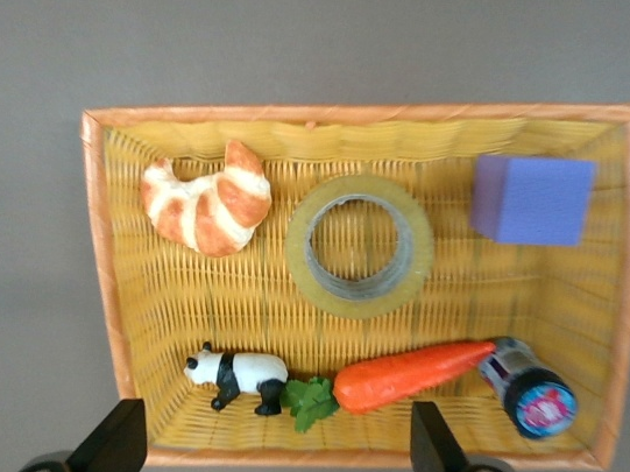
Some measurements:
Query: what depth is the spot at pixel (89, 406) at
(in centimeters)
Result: 42.2 cm.
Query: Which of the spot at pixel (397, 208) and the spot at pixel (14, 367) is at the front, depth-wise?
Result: The spot at pixel (397, 208).
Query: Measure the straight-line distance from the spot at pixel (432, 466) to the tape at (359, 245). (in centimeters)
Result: 27.9 cm.
